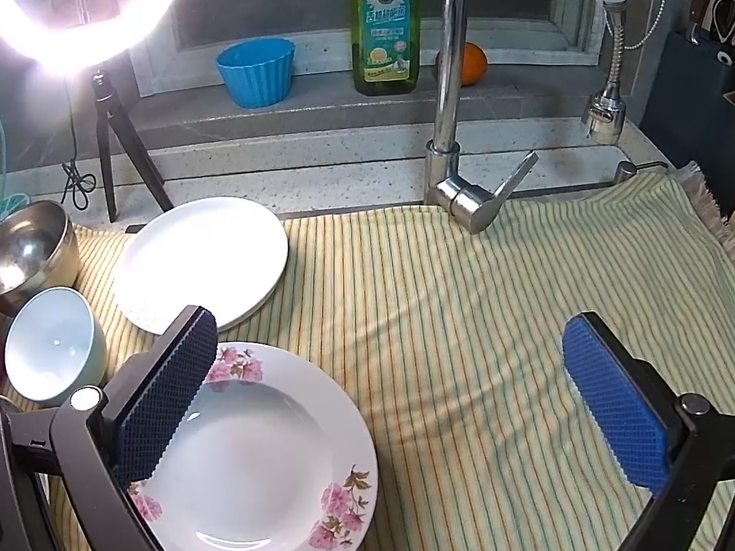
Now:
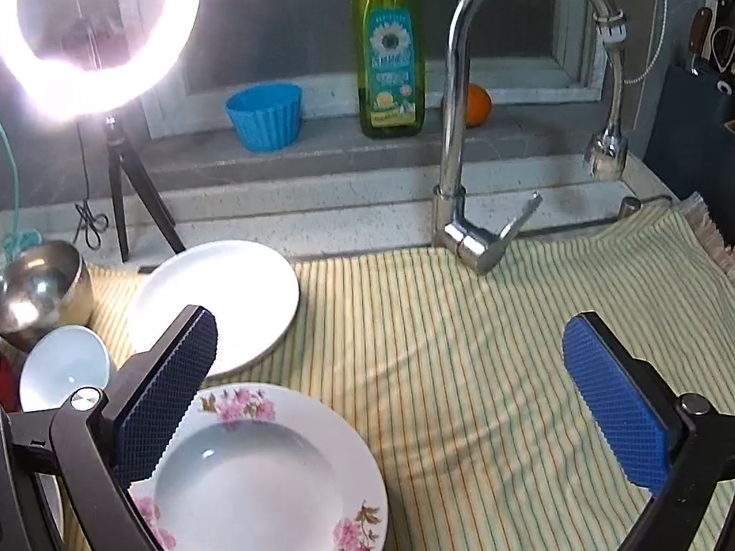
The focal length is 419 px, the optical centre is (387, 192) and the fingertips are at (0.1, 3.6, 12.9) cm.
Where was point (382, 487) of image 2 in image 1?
[372, 451]
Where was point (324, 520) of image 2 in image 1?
[313, 485]
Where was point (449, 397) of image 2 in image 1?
[441, 358]
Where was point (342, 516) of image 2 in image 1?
[331, 481]
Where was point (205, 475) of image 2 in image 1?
[191, 438]
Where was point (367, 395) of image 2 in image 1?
[357, 354]
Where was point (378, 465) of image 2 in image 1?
[368, 428]
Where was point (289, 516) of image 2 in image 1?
[278, 480]
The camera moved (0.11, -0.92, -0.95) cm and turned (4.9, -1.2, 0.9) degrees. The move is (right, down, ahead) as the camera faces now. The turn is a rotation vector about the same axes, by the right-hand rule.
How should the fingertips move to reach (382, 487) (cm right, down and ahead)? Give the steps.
Match in image 1: (372, 451)
Lens distortion: too large to triangulate
Depth ~ 22.8 cm
Right of the camera ~ -0.3 cm
Down from the camera ~ 19.6 cm
From the fingertips = (right, down, depth) - fingertips = (-0.3, 19.6, 22.8) - (0.1, 3.6, 12.9) = (-0.4, 16.0, 9.9) cm
Between the fingers? no
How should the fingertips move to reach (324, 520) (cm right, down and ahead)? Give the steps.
Match in image 1: (313, 485)
Lens distortion: too large to triangulate
Depth ~ 22.2 cm
Right of the camera ~ -4.4 cm
Down from the camera ~ 22.7 cm
From the fingertips = (right, down, depth) - fingertips = (-4.4, 22.7, 22.2) - (0.1, 3.6, 12.9) = (-4.5, 19.1, 9.3) cm
Between the fingers? no
